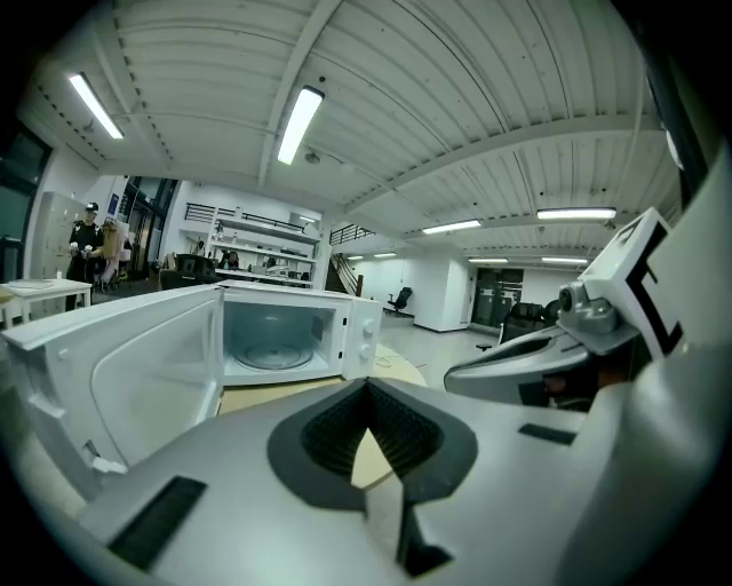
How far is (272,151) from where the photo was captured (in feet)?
6.498

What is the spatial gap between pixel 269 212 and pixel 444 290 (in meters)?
6.861

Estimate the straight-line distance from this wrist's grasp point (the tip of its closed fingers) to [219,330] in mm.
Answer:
376

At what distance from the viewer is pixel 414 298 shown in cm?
585.7

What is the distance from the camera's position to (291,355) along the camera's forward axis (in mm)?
518

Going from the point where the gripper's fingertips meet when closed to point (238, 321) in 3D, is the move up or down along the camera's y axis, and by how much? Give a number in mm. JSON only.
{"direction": "down", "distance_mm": 43}

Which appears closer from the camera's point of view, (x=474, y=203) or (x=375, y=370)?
(x=375, y=370)

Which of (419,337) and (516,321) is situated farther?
(419,337)

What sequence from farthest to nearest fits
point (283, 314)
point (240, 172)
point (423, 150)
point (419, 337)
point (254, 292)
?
point (419, 337)
point (240, 172)
point (423, 150)
point (283, 314)
point (254, 292)

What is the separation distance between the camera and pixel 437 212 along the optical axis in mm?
3530

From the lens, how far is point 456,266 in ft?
17.159

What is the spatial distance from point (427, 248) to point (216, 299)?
236.31 inches

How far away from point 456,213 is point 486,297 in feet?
11.906

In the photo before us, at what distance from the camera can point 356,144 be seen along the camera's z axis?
6.286 feet

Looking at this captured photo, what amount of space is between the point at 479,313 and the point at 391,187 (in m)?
5.375

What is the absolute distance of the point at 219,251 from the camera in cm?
271.2

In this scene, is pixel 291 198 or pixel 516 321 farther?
pixel 291 198

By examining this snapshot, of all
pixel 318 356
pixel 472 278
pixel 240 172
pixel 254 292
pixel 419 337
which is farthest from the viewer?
pixel 472 278

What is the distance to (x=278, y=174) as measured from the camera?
265.4cm

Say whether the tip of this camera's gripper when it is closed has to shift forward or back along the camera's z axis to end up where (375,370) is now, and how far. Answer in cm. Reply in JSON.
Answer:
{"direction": "forward", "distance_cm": 51.4}

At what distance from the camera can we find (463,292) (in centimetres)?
557.9

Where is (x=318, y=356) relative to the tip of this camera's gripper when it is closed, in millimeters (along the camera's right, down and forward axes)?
(-163, 154, 434)

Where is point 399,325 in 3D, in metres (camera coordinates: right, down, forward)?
(1.101, 1.019, 5.460)

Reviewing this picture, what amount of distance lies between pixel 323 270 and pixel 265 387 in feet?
11.574

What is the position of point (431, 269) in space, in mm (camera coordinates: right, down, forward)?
(2183, -810, 5468)

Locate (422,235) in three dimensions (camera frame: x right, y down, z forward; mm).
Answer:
(1656, -1712, 4746)

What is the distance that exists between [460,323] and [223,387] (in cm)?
662.2
